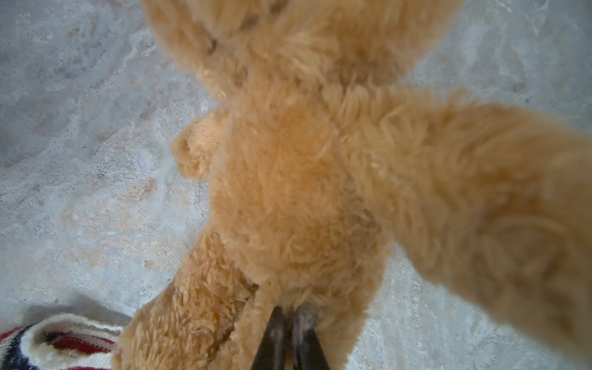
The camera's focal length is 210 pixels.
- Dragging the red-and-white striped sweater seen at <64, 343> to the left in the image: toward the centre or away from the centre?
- away from the centre
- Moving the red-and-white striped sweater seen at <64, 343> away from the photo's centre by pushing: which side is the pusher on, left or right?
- right
